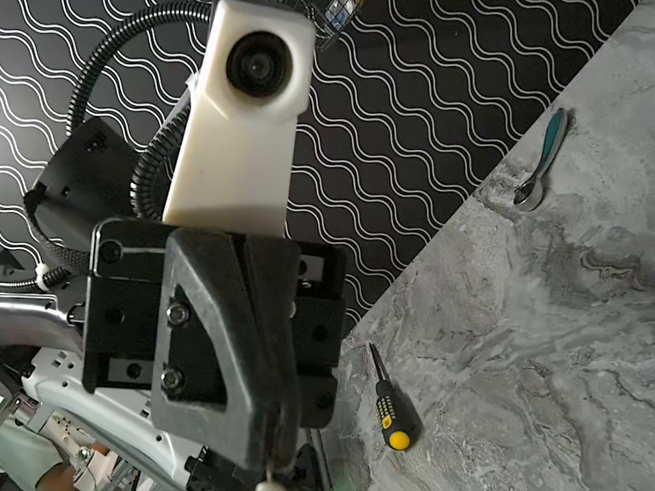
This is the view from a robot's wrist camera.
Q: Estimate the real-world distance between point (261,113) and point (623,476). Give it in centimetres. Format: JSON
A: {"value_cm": 31.2}
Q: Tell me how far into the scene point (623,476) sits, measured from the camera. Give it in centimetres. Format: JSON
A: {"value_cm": 32.0}
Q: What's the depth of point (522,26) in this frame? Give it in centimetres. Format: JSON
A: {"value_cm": 73.8}
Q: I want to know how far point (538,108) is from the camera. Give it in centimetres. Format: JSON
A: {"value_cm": 76.7}
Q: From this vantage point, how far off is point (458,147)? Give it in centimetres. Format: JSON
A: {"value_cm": 76.5}
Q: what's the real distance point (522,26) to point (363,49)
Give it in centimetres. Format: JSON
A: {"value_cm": 22.8}
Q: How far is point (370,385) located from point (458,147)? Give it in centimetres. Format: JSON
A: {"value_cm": 37.7}
